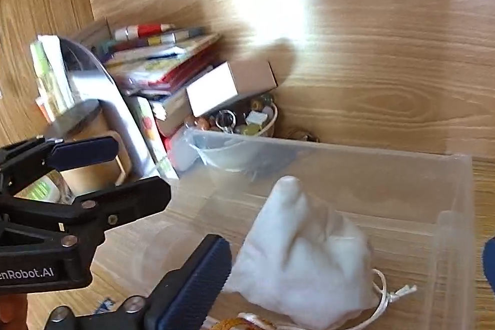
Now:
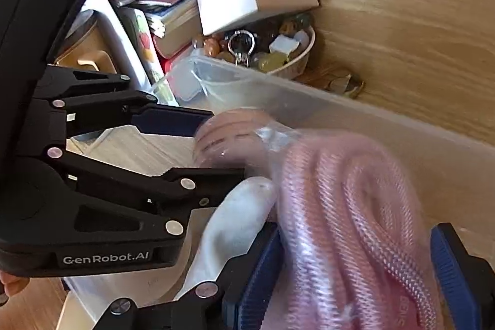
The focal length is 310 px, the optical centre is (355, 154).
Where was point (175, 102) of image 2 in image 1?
[174, 172]
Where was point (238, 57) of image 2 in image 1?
[225, 129]
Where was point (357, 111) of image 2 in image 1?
[315, 148]
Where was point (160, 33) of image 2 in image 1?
[162, 116]
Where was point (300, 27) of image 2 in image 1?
[265, 104]
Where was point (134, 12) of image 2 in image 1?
[137, 100]
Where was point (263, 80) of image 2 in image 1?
[244, 140]
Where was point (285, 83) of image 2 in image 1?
[265, 140]
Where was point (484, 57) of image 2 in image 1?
[400, 101]
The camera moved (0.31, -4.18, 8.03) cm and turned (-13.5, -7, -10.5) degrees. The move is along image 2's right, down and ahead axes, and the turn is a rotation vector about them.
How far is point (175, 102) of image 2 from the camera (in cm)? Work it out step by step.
In image 1: (174, 172)
Lens distortion: too large to triangulate
Depth by eye ≈ 25.8 cm
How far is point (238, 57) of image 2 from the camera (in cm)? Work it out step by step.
In image 1: (225, 129)
Lens distortion: too large to triangulate
Depth by eye ≈ 21.3 cm
